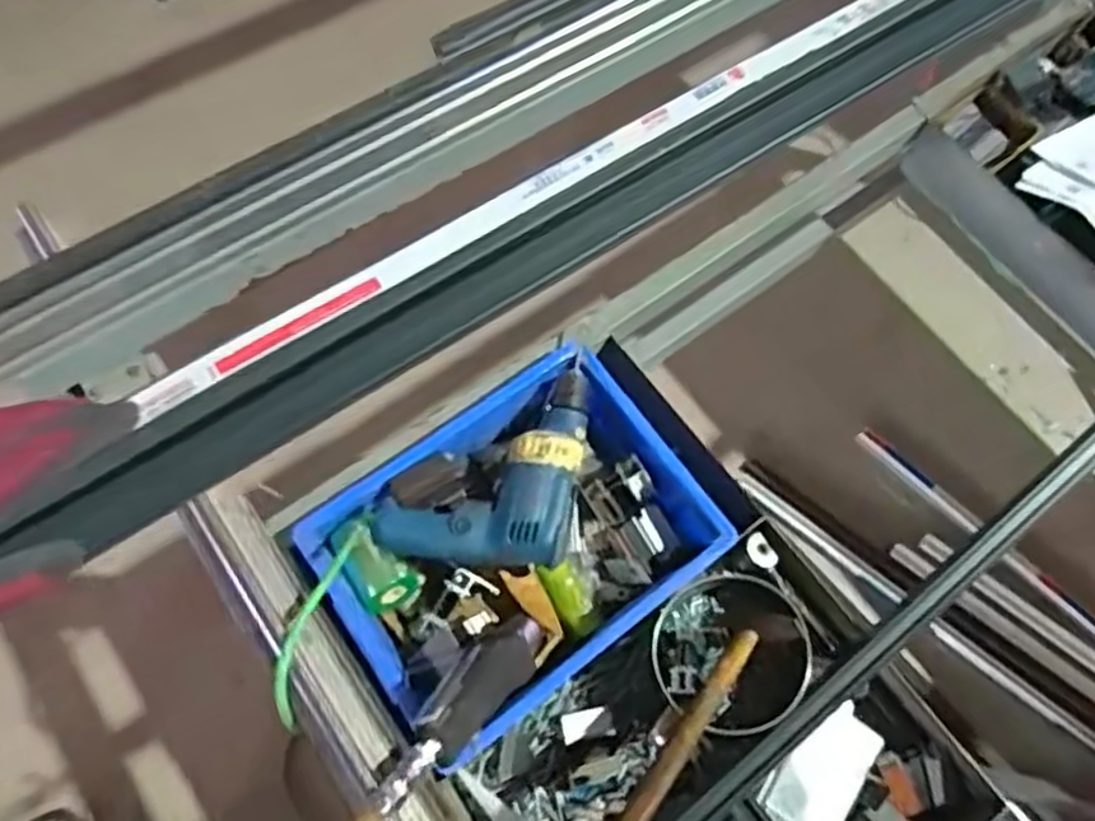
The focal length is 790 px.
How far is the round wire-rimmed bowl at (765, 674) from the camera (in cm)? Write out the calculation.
Edges: (729, 571), (729, 738)
Physical size ≈ 16.0 cm
Size in the image = 738 - 571 = 167 px
Depth = focal length · physical size / size in the image = 790 · 16.0 / 167 = 75.7 cm
